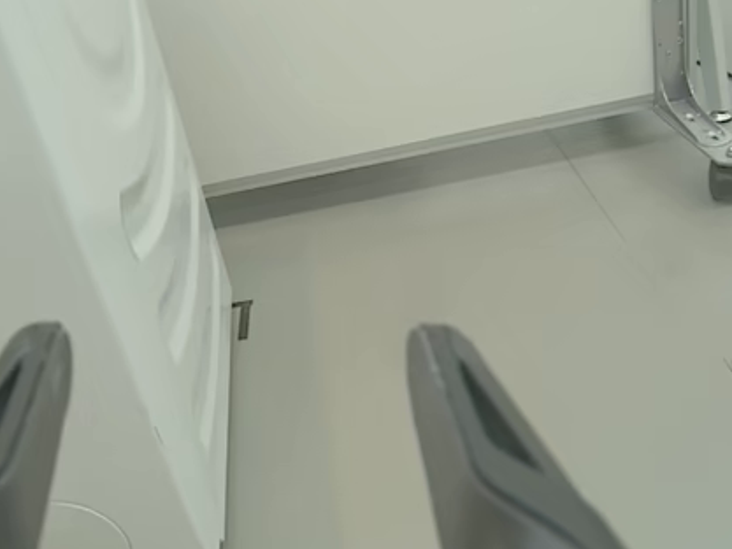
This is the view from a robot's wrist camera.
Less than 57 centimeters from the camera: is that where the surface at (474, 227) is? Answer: no
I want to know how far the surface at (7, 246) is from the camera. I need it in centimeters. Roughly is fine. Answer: about 48 centimeters
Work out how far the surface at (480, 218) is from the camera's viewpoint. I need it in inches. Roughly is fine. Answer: about 45 inches
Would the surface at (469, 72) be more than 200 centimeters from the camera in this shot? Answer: no
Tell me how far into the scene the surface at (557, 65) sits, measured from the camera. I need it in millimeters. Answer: about 1124 millimeters
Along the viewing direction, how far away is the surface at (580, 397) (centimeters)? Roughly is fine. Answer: about 82 centimeters
